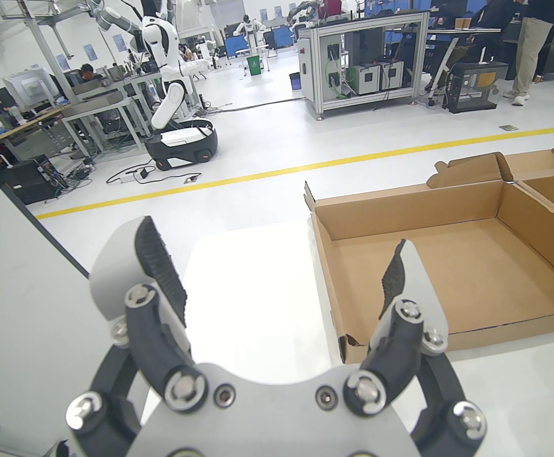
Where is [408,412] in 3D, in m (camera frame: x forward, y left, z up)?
(0.225, -0.129, -0.181)

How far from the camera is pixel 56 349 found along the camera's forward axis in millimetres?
380

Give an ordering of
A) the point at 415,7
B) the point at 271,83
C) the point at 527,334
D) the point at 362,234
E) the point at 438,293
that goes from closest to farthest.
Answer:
the point at 527,334 → the point at 438,293 → the point at 362,234 → the point at 415,7 → the point at 271,83

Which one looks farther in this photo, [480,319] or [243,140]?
[243,140]

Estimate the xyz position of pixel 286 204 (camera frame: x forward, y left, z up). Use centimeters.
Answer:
(178.0, -7.1, 17.5)

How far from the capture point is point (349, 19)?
7.993 feet

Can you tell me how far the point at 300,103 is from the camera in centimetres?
360.7

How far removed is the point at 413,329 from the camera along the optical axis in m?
0.074

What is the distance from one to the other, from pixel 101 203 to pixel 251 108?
2.632 meters

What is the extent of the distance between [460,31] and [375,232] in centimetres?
318.8

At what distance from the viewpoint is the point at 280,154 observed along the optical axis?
2.414 meters

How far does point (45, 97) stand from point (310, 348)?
4464mm

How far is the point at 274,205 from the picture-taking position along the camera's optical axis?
1.795 meters

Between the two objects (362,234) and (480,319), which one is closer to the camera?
(480,319)

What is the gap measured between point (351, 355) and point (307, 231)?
251 millimetres

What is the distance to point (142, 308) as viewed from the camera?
7.6cm

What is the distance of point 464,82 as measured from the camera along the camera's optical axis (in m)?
2.335

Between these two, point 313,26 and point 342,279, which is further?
point 313,26

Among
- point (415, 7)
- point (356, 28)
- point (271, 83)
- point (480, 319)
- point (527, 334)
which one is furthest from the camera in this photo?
point (271, 83)

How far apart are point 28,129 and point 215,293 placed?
406.6cm

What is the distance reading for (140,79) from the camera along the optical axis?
9.445ft

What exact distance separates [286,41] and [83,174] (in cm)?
710.0

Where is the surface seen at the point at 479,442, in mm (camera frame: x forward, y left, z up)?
(59, -56, -59)
